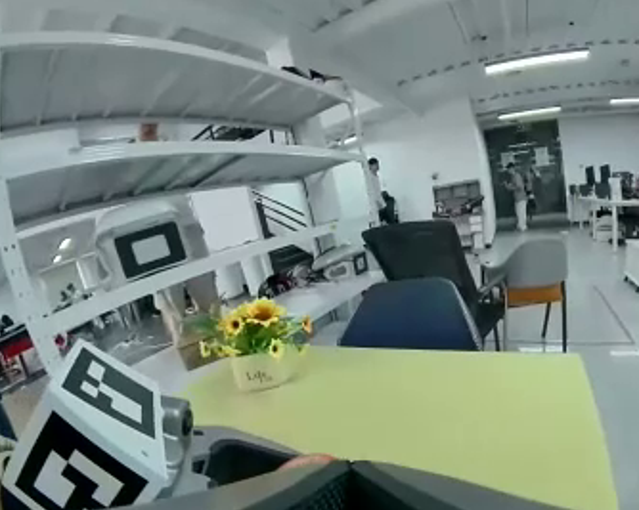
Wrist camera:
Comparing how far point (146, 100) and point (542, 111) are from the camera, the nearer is point (146, 100).
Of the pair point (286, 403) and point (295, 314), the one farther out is point (295, 314).
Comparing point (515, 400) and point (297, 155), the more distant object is point (297, 155).
